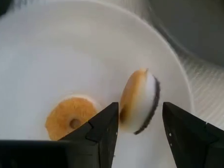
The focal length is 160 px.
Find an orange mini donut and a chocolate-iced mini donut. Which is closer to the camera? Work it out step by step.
Orange mini donut: pixel (71, 118), depth ~ 12.9 cm
Chocolate-iced mini donut: pixel (139, 105), depth ~ 9.7 cm
Comparison: 9.7 < 12.9
Closer: chocolate-iced mini donut
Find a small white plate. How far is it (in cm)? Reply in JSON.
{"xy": [37, 65], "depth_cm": 13.8}
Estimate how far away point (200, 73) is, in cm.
15.9
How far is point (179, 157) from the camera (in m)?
0.081
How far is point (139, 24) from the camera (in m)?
0.136
